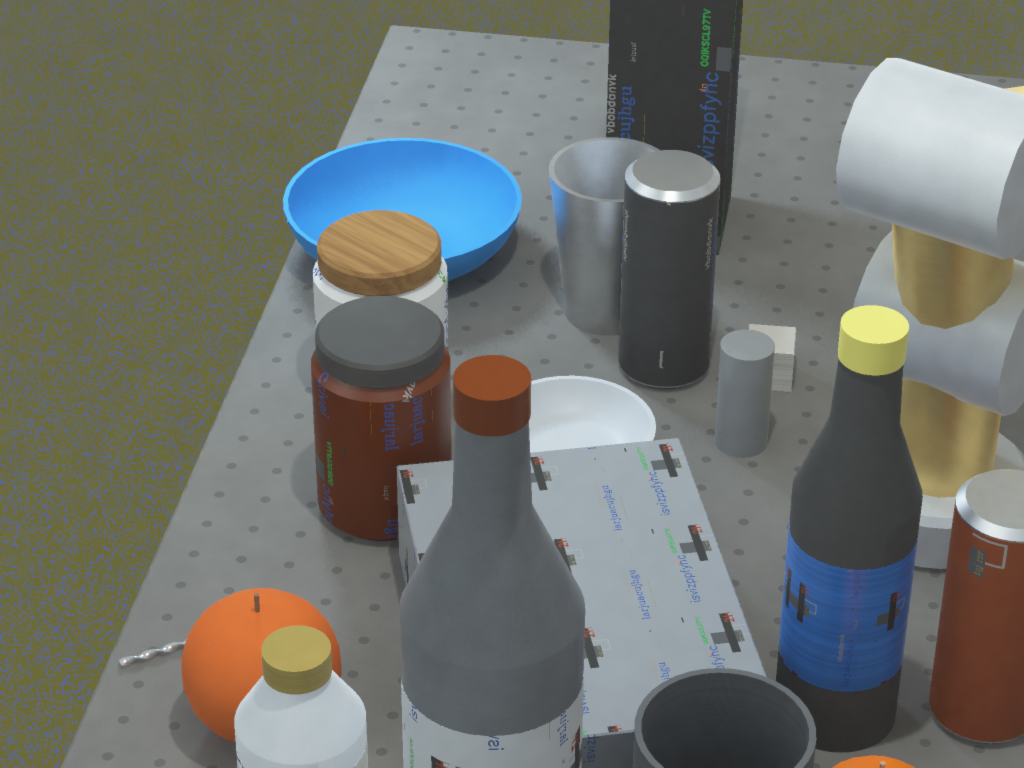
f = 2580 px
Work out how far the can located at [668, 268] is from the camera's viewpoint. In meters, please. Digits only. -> 1.44
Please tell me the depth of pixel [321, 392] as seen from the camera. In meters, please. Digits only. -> 1.33
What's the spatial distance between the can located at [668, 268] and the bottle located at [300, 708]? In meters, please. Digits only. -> 0.43
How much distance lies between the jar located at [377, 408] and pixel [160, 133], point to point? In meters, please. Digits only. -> 2.15
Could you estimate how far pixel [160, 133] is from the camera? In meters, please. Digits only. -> 3.40
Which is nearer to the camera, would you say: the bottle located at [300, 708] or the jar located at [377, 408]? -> bottle
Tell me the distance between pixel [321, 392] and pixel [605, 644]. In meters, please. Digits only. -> 0.22
